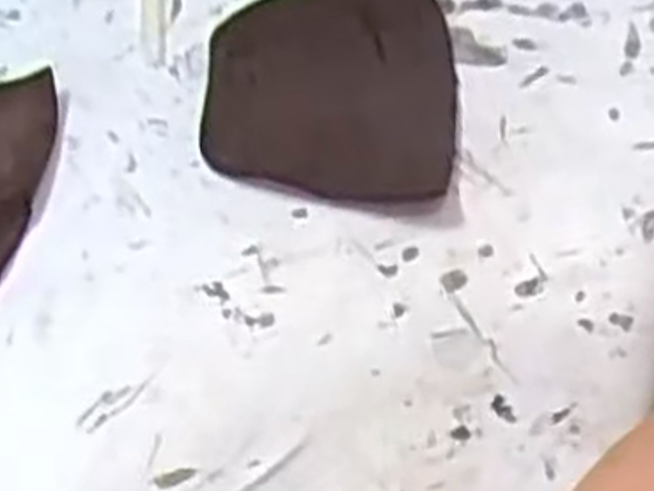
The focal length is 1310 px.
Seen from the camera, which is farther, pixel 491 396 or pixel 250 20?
pixel 250 20

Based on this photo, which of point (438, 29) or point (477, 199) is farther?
point (438, 29)

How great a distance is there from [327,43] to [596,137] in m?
0.09

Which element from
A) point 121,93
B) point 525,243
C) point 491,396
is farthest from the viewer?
point 121,93

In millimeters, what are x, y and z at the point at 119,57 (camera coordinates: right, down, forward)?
(-65, -59, 416)

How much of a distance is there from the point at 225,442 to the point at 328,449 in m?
0.02

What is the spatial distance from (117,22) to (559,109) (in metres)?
0.15

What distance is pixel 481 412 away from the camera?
0.996 ft

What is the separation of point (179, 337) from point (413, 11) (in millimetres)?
144

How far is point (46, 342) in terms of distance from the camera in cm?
33.2

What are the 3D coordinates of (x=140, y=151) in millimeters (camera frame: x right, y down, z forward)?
(-53, -27, 380)

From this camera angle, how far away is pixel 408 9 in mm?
414

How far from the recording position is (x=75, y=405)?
0.32 m

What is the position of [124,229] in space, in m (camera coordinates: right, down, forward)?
(-0.055, -0.004, 0.359)

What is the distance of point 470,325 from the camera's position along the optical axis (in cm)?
32.1

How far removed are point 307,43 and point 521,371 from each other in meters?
0.14

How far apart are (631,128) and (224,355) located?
132 millimetres

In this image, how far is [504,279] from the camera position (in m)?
0.33

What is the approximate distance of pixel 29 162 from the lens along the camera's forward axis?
380 millimetres

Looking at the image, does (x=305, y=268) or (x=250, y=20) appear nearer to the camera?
(x=305, y=268)

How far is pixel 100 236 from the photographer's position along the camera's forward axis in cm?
35.7

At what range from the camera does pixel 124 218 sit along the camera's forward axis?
0.36 meters

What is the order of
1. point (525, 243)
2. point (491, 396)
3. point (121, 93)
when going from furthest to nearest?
point (121, 93) > point (525, 243) > point (491, 396)
